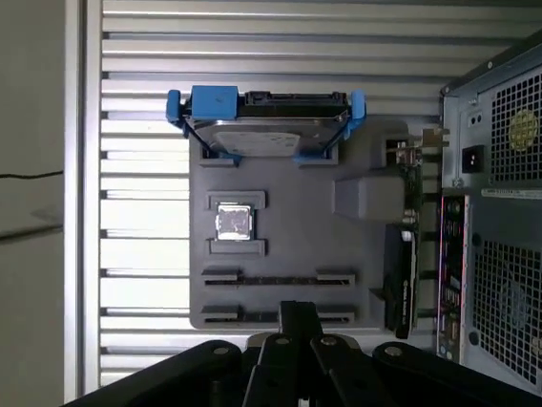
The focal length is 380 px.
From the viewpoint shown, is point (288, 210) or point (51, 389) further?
point (51, 389)

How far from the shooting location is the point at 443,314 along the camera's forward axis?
1.189 feet

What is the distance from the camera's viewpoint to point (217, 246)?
35.9 cm

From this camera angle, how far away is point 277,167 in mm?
365

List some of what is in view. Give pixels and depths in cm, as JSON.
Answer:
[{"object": "square processor chip", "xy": [232, 223], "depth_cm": 35.6}]

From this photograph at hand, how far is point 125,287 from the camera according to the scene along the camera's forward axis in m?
0.378

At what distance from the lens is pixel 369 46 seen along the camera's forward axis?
37.2 cm

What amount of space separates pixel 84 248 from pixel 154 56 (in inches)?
8.03

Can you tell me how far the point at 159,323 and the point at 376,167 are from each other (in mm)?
262

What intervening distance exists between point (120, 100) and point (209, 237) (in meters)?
0.162

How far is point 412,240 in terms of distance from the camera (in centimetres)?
29.9

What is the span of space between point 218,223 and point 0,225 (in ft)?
3.807

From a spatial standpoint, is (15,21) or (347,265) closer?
(347,265)

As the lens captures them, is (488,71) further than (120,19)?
No

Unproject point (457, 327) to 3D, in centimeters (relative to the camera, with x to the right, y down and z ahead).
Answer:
(16.5, 11.0, 33.4)

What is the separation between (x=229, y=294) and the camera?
36.9 centimetres

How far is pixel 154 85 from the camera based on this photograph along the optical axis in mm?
371

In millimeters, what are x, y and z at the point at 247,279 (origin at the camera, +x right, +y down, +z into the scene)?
(-23, 73, 367)
